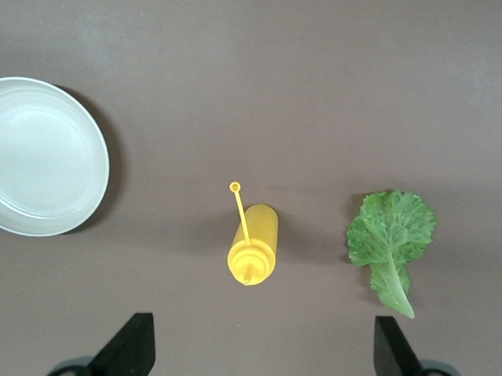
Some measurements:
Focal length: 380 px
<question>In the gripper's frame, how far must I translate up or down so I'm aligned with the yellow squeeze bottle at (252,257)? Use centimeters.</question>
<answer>down by 3.1</answer>
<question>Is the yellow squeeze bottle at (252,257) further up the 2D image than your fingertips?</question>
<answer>Yes.</answer>
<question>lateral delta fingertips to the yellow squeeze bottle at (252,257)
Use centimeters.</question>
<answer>left by 2.6</answer>
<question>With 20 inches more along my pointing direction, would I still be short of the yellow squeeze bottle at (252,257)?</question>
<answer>No.</answer>
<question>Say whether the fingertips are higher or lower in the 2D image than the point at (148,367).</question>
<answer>Higher.</answer>
